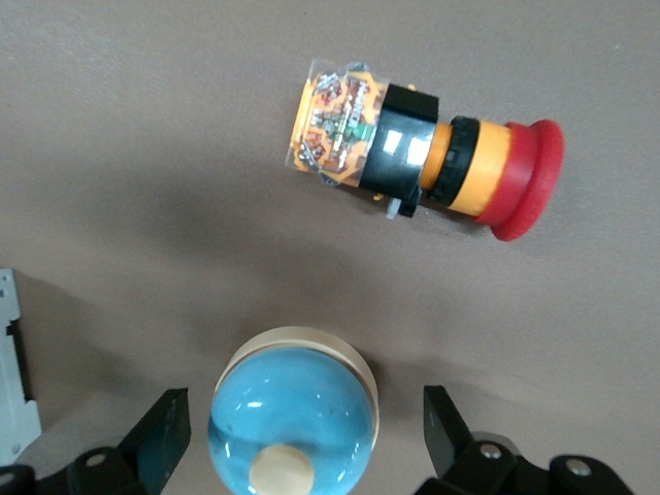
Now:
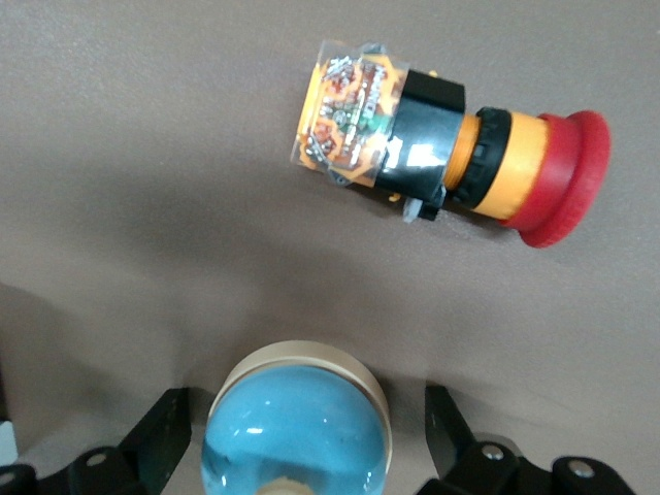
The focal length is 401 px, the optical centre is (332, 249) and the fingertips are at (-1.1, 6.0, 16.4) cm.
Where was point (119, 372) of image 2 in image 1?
[133, 356]
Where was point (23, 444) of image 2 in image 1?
[46, 422]
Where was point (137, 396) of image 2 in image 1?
[149, 378]
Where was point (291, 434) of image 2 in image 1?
[287, 408]
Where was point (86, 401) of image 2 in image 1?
[103, 383]
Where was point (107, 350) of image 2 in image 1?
[122, 336]
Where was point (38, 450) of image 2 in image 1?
[61, 427]
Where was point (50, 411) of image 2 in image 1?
[70, 392]
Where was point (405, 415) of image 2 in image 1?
[392, 394]
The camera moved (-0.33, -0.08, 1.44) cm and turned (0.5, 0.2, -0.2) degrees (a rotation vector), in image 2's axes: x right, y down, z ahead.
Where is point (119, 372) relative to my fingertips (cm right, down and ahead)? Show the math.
Same point in image 1: (133, 356)
Lens distortion: small
With the camera's turn undone = (133, 356) rotated by (-0.5, -0.2, 0.2) degrees = (130, 359)
Shift in y = 359 - 372 = -13 px
Pixels from centre = 359 - 249 = 110 px
Depth = (focal length · move down - pixels from centre · move ahead) / shift = (401 · (-0.08) - 110 · 1.44) / (-13) = (-32.08 - 158.4) / (-13) = -190.48 / (-13) = 14.7 cm
Right of the camera ≈ -8.0 cm
Down from the camera ≈ 4.6 cm
From the fingertips = (right, down, depth) - fingertips = (-8.0, 4.6, 14.7) - (-1.1, 6.0, 16.4) = (-6.9, -1.4, -1.7) cm
Would the fingertips close on that exact spot? no
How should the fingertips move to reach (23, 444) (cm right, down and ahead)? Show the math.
Same point in image 1: (46, 422)
Lens distortion: small
With the camera's turn undone = (46, 422) rotated by (-0.5, -0.2, 0.2) degrees = (42, 426)
Shift in x = 42 - 23 = 19 px
Pixels from centre = 42 - 332 = -290 px
Depth = (focal length · move right - pixels from centre · move ahead) / shift = (401 · (-0.33) - (-290) · 1.44) / 19 = (-132.33 - (-417.6)) / 19 = 285.27 / 19 = 15.0 cm
Right of the camera ≈ -11.7 cm
Down from the camera ≈ 7.5 cm
From the fingertips = (right, down, depth) - fingertips = (-11.7, 7.5, 15.0) - (-1.1, 6.0, 16.4) = (-10.6, 1.5, -1.4) cm
Would the fingertips close on that exact spot? no
